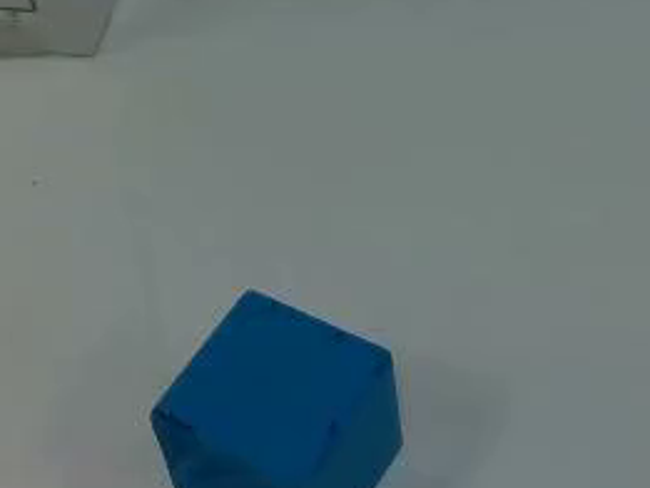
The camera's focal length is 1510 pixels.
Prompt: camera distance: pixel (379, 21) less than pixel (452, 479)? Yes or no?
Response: no

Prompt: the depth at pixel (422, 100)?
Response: approximately 55 cm

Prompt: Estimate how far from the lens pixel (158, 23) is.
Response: approximately 59 cm

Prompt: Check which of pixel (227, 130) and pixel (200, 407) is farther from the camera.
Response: pixel (227, 130)

